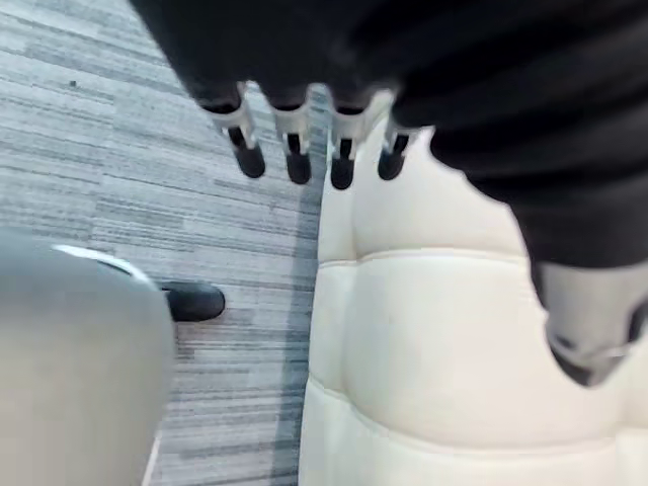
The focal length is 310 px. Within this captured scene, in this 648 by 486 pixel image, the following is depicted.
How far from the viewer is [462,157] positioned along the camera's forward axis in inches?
3.49

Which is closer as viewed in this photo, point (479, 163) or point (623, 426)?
point (479, 163)

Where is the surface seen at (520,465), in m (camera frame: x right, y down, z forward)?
(0.165, 0.185, 0.262)

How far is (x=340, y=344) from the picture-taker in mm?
405

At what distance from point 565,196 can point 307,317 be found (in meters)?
0.54

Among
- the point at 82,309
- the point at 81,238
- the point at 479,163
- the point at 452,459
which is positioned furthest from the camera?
the point at 81,238

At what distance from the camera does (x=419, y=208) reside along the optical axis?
1.032ft

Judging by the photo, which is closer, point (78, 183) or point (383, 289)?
point (383, 289)

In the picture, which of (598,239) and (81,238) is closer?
(598,239)

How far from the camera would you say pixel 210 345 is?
51.9 centimetres

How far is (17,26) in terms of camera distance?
474 millimetres

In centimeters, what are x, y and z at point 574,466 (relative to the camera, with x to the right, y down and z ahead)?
(23.0, 20.2, 28.2)

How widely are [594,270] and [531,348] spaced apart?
231 mm

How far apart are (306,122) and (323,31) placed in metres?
0.08

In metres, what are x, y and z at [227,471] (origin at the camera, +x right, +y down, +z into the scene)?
(-0.172, 0.363, 0.503)

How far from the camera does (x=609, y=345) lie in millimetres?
117

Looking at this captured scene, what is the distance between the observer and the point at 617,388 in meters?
0.33

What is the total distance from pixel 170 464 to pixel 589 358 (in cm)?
58.0

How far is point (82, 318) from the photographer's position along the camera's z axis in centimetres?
16.1

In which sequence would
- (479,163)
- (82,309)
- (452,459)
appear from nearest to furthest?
(479,163)
(82,309)
(452,459)

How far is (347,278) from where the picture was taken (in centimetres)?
41.3

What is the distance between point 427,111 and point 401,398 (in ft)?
0.93

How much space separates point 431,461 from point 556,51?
31.1cm
